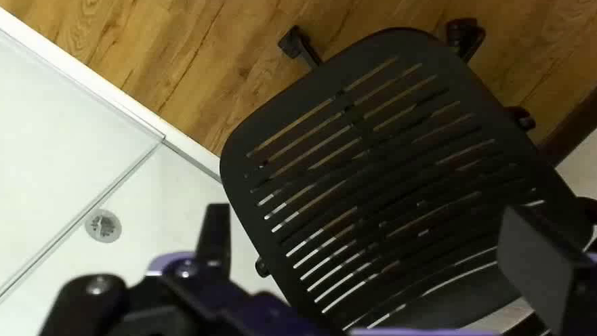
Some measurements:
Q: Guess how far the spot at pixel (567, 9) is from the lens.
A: I'd say 111.4 centimetres.
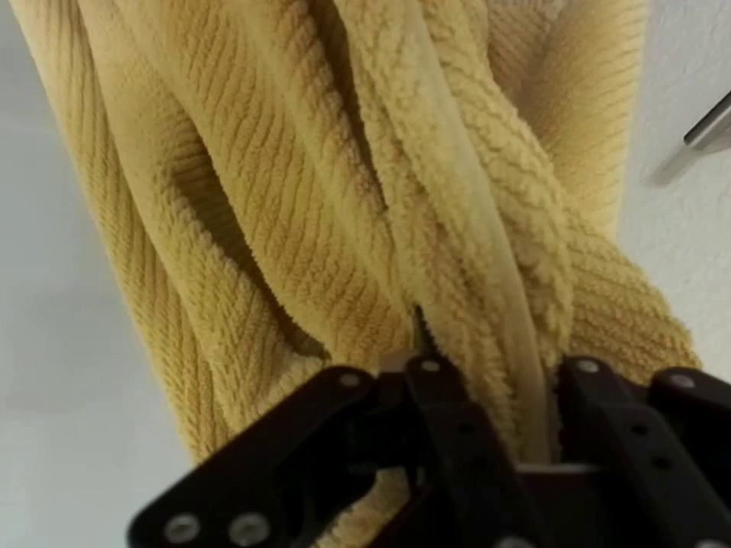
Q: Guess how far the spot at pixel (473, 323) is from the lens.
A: I'd say 12.9 centimetres.
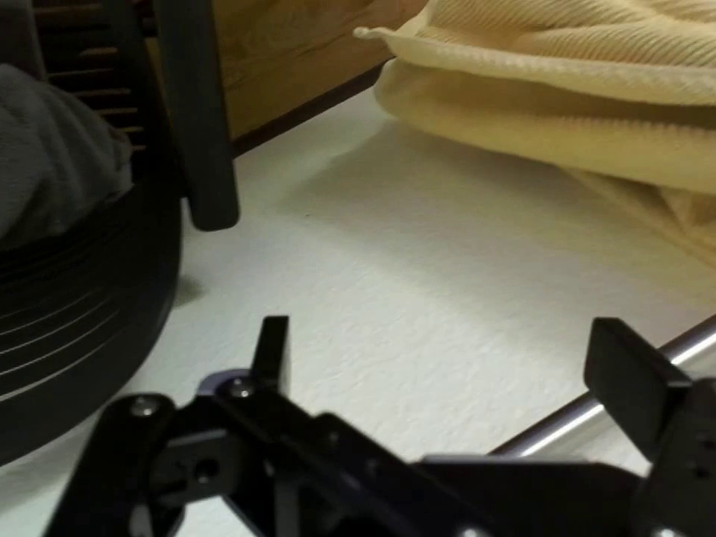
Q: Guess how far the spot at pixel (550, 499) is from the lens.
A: I'd say 8.8 centimetres.
